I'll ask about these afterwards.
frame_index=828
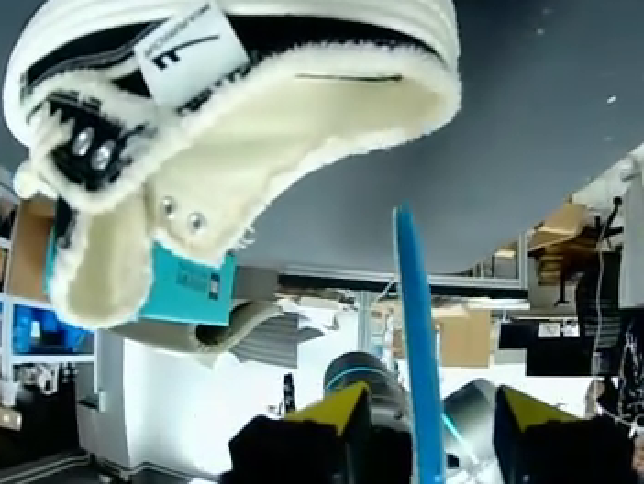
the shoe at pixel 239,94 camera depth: 11.5 cm
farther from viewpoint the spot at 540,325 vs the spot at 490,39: The spot at 540,325
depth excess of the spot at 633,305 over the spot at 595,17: 114.5 cm
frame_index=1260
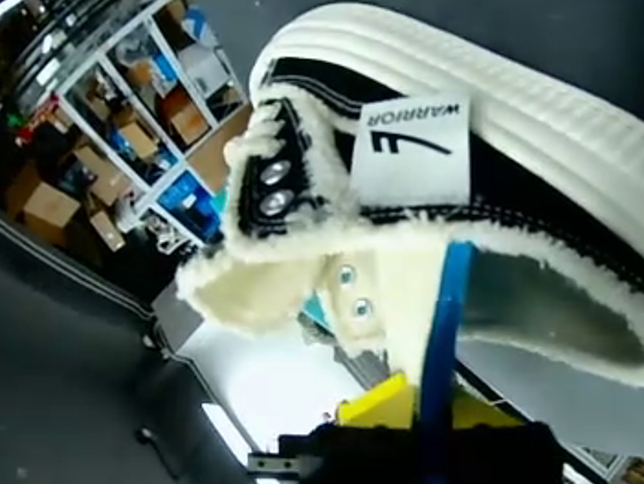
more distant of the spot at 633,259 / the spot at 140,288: The spot at 140,288
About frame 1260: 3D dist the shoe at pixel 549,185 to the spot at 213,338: 428.3 cm
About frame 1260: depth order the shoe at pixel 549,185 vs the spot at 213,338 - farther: The spot at 213,338
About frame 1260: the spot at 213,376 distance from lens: 386.8 cm
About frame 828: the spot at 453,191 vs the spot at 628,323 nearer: The spot at 453,191
